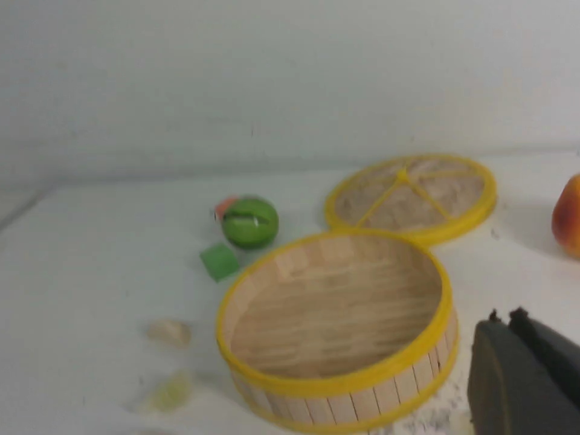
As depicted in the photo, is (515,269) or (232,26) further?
(232,26)

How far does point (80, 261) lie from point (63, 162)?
365 millimetres

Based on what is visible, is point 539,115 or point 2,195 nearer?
point 539,115

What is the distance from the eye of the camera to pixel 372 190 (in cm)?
73.0

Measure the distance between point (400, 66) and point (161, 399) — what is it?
541mm

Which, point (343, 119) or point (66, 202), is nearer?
point (343, 119)

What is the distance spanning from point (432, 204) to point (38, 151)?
87.3 cm

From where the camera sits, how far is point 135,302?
0.73 m

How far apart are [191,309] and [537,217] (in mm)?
423

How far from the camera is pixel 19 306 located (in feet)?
2.67

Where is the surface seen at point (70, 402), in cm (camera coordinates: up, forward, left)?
(-20.1, 59.4, 23.7)

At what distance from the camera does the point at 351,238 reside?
0.60 metres

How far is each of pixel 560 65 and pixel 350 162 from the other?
33.3 centimetres

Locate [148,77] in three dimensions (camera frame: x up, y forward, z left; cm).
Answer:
(24.1, 95.0, 24.2)

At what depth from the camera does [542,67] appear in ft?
2.35

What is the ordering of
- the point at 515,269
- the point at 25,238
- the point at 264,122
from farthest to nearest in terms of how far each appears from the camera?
the point at 25,238
the point at 264,122
the point at 515,269

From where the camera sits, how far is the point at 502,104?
2.499ft

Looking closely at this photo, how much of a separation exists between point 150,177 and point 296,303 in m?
0.61

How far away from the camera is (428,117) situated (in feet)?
2.66

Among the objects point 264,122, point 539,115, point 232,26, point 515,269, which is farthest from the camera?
point 264,122

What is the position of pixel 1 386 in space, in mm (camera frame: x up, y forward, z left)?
(-203, 656, 344)

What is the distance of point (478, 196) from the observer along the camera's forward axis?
2.174ft

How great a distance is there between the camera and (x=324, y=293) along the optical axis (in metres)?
0.58
